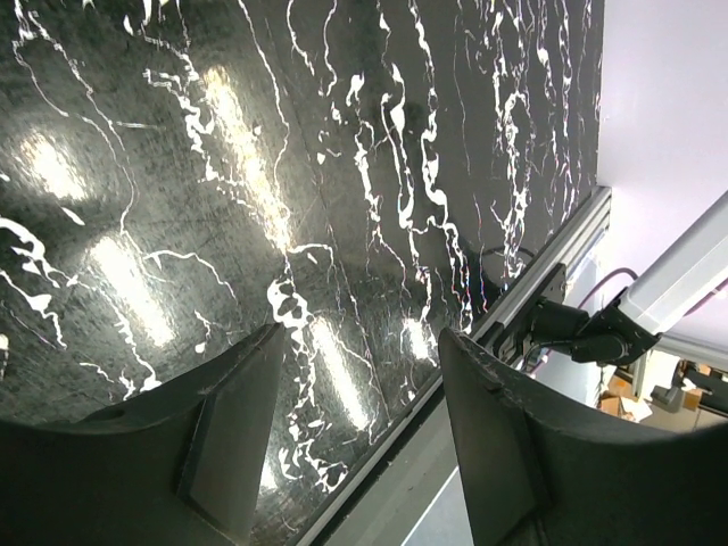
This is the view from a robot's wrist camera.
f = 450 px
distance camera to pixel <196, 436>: 0.08 m.
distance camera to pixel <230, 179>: 0.24 m.
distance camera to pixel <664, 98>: 0.62 m.
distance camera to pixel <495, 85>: 0.41 m.
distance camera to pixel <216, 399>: 0.09 m.
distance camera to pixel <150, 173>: 0.21 m.
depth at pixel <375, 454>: 0.41 m.
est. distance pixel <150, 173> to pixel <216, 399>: 0.16 m.
